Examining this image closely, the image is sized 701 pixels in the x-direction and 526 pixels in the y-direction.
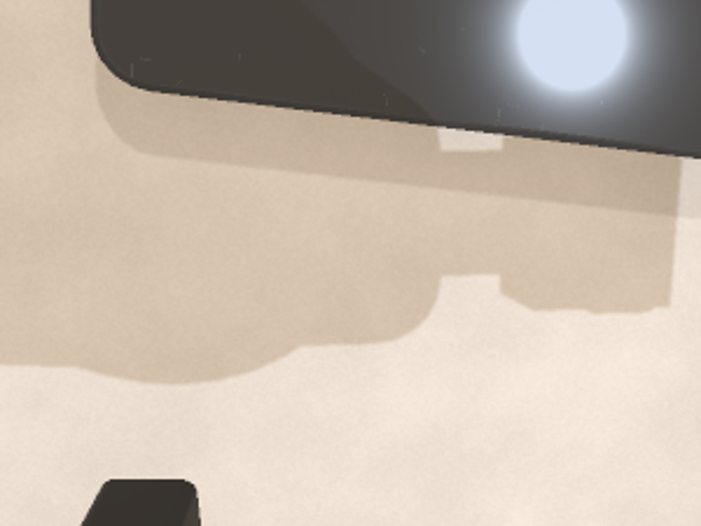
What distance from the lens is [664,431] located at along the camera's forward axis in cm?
22.0

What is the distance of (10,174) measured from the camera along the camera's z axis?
206 mm

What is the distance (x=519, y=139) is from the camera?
0.200 meters

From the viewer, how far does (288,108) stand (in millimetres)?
200

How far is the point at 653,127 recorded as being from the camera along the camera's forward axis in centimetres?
19.0

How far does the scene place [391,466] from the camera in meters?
0.225
